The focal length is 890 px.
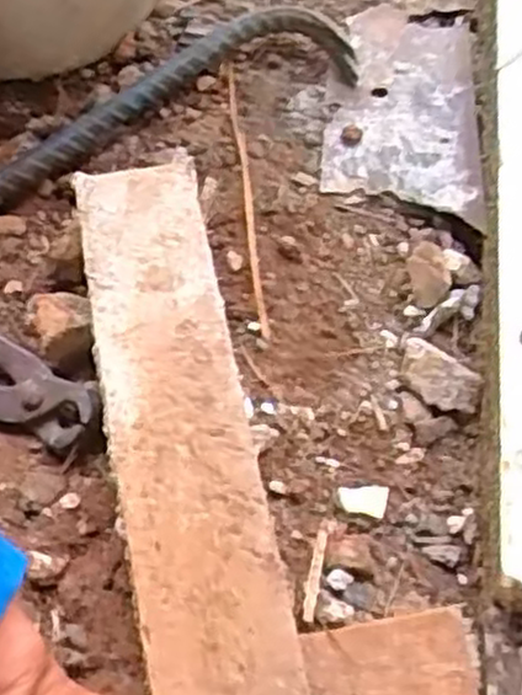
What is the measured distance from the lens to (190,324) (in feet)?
1.235

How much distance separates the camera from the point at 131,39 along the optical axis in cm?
53.0

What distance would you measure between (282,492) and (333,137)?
0.678 feet

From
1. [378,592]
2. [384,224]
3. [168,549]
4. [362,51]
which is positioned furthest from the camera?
[362,51]

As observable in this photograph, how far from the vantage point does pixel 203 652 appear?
0.316 m

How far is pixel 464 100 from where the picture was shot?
19.28 inches

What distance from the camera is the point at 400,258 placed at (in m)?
0.444

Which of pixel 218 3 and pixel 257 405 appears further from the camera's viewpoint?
pixel 218 3

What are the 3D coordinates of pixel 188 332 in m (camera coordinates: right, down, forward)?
(-0.030, -0.006, 0.374)

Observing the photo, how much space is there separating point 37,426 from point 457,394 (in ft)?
0.617

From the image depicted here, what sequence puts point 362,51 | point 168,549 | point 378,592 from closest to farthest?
point 168,549, point 378,592, point 362,51

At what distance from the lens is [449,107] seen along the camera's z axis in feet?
1.598

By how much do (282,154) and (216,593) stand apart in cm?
25.3

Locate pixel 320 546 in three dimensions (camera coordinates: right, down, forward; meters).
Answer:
(0.025, 0.083, 0.377)

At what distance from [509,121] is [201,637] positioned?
28.0 centimetres

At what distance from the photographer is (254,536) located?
0.335m

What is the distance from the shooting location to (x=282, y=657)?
31.5 cm

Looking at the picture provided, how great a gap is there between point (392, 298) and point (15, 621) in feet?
0.777

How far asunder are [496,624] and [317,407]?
4.68 inches

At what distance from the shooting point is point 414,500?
392 mm

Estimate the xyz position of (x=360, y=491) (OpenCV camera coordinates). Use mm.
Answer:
(42, 62, 387)

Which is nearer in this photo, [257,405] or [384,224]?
[257,405]

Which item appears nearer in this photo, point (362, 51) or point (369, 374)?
point (369, 374)
